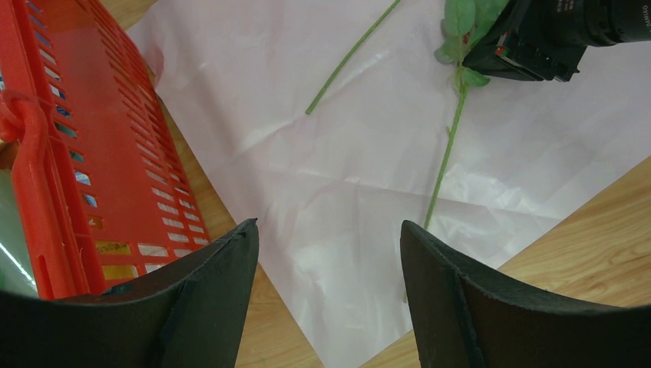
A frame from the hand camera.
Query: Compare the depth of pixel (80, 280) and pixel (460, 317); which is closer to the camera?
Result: pixel (460, 317)
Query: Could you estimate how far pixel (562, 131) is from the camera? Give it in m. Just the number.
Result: 0.358
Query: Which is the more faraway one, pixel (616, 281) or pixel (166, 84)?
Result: pixel (166, 84)
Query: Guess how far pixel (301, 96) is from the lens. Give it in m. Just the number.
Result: 0.406
